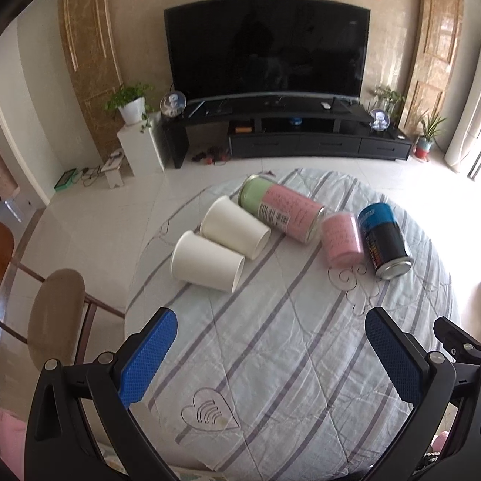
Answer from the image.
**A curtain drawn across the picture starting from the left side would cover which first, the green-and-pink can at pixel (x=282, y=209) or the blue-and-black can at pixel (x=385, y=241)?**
the green-and-pink can

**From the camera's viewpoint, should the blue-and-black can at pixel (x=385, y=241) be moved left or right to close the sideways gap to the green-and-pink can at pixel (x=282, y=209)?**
left

